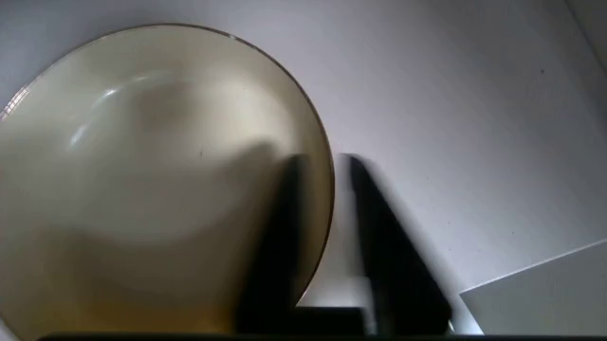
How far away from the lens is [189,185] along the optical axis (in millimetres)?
163

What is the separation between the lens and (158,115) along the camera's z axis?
167 mm

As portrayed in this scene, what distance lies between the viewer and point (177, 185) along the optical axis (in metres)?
0.163

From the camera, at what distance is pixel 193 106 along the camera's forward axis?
16.8 cm

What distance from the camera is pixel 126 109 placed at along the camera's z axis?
0.550ft

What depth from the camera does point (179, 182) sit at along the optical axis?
0.534 feet

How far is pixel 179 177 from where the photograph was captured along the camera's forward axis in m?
0.163

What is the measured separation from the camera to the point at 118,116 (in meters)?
0.166

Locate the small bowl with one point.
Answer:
(162,180)
